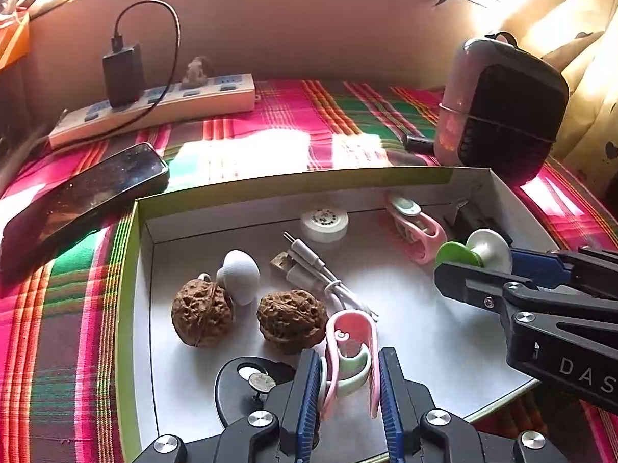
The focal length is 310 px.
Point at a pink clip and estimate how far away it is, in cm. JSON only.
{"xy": [421, 232], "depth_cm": 17.3}
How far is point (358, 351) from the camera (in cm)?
12.8
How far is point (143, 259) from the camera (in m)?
0.14
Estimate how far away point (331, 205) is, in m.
0.18
